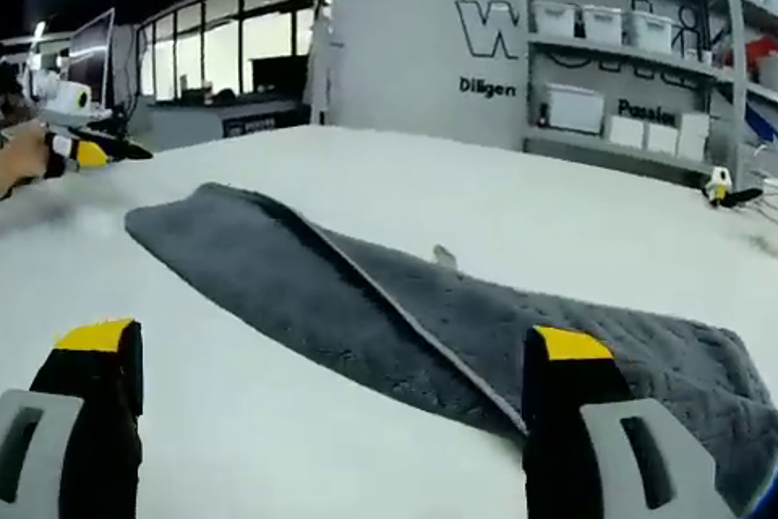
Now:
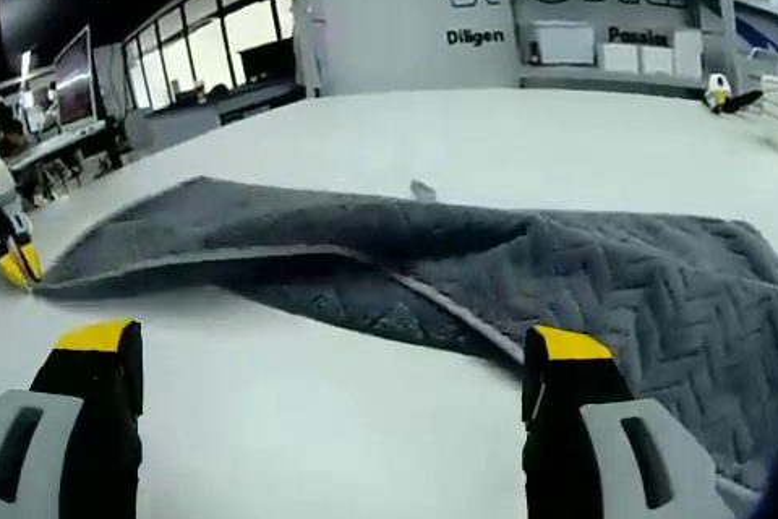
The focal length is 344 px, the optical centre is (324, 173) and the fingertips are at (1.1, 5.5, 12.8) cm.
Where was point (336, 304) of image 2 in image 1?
[357, 362]
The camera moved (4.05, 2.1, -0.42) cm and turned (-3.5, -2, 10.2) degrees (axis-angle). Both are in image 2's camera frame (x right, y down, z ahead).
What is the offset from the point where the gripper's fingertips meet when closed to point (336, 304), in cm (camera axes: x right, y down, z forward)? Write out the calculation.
In image 1: (357, 362)
Lens distortion: too large to triangulate
Estimated depth ≈ 20.2 cm
Right of the camera ≈ 0.7 cm
Down from the camera ≈ 8.1 cm
Offset = (right, down, depth) − fingertips = (0.7, 8.1, 20.2) − (1.1, 5.5, 12.8) = (-0.4, 2.6, 7.4) cm
Between the fingers? no
